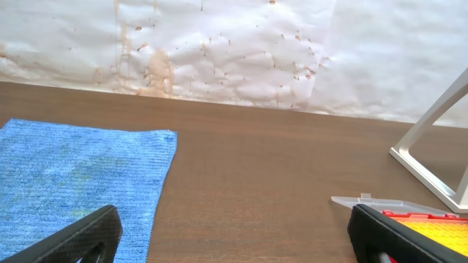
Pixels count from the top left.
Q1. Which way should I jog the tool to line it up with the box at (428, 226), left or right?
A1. right

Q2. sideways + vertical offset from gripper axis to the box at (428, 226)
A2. right by 0.214 meters, down by 0.136 meters

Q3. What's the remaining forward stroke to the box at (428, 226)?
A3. roughly 0.130 meters

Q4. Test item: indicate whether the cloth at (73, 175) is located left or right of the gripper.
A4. left

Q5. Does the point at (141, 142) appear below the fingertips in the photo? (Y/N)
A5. N

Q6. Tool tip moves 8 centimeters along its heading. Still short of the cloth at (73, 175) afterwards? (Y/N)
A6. Y

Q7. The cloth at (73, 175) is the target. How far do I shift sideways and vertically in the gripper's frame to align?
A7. left by 0.230 meters, down by 0.127 meters

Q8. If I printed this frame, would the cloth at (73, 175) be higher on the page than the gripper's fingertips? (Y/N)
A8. Y

